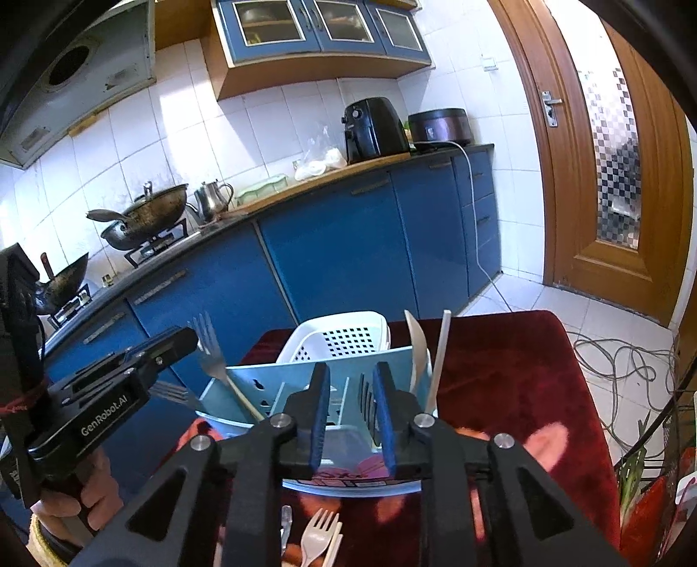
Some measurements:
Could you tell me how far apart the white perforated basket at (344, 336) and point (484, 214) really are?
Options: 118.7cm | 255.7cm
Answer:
118.7cm
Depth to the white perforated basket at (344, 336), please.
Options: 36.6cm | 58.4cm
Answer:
36.6cm
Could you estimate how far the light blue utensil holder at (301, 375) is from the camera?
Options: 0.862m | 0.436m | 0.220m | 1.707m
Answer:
0.220m
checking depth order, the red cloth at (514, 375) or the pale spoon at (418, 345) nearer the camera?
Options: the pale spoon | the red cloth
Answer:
the pale spoon
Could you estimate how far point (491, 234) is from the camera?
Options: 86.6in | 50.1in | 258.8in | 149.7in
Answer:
50.1in
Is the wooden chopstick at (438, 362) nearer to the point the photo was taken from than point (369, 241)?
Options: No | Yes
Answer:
Yes
